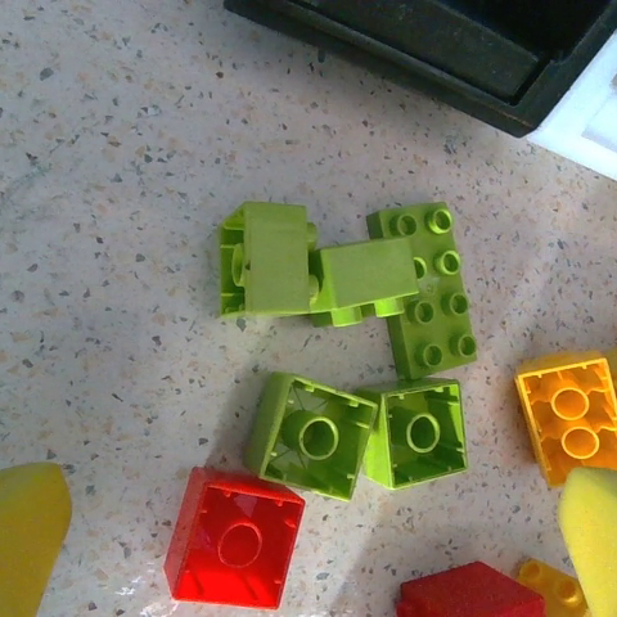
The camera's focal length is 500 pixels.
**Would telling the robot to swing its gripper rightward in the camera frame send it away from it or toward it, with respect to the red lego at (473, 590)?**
Toward it.

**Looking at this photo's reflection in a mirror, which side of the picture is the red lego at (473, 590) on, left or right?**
Left.

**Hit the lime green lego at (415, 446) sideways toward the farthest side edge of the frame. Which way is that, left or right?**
Left.

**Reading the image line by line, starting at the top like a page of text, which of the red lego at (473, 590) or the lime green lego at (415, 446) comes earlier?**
The lime green lego.

